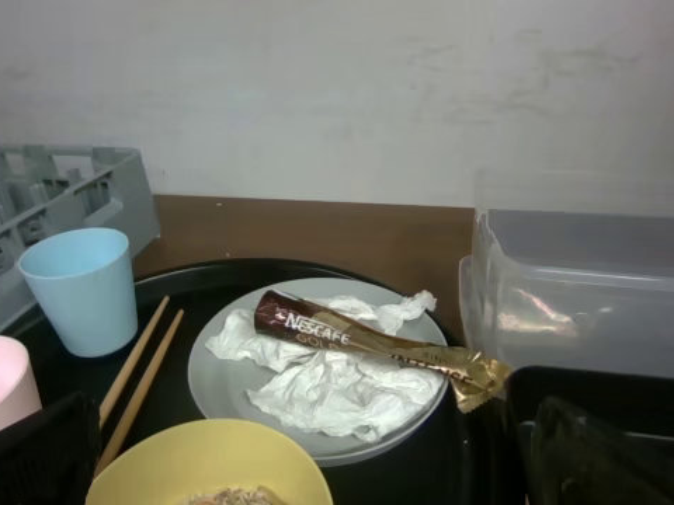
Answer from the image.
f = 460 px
**What is the distance between the camera and the plate located at (218, 386) (millimetres)?**
The camera is 322 mm from the plate located at (218, 386).

**How far is the tub located at (626, 293) from me, looking through this camera (millimetres)?**
It's 273 mm away.

**What is the distance between the camera and the spot at pixel (457, 86) (millimetres)?**
The spot at pixel (457, 86) sits about 544 mm away.

**Out of the spot at pixel (7, 477) and the spot at pixel (587, 184), which one is the farther away?**
The spot at pixel (587, 184) is the farther one.

